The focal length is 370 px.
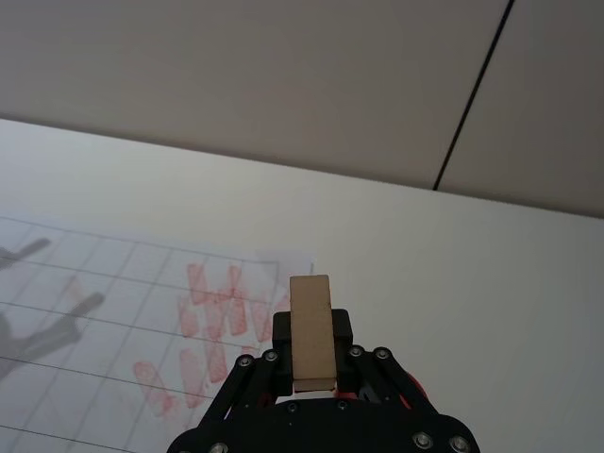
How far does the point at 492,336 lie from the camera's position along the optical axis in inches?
11.83

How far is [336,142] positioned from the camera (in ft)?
1.399

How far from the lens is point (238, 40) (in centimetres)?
37.2

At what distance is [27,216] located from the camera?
345 millimetres

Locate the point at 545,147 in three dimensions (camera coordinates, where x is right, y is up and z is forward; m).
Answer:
(0.254, 0.083, 0.388)

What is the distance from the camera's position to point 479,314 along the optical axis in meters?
0.312

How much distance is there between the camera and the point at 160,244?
332 millimetres

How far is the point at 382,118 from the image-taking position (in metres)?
0.398

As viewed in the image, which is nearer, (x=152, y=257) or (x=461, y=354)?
(x=461, y=354)

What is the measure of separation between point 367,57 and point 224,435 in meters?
0.353

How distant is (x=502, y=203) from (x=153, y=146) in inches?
15.89

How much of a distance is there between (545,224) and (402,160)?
0.548 feet

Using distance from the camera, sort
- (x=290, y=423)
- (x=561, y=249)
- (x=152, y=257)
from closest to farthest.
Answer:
1. (x=290, y=423)
2. (x=152, y=257)
3. (x=561, y=249)

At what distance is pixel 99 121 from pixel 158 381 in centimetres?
35.2

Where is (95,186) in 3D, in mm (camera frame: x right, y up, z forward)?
(-212, 41, 375)

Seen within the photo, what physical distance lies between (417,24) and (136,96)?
0.318 m

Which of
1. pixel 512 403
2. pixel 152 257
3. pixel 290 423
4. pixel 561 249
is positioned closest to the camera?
pixel 290 423

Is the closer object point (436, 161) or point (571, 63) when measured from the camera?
point (571, 63)

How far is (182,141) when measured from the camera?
1.514 ft

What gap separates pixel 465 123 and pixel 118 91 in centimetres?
39.4

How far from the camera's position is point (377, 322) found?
0.301 meters

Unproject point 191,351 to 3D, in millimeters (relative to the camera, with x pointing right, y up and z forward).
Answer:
(-84, -93, 275)

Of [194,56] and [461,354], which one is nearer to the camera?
[461,354]
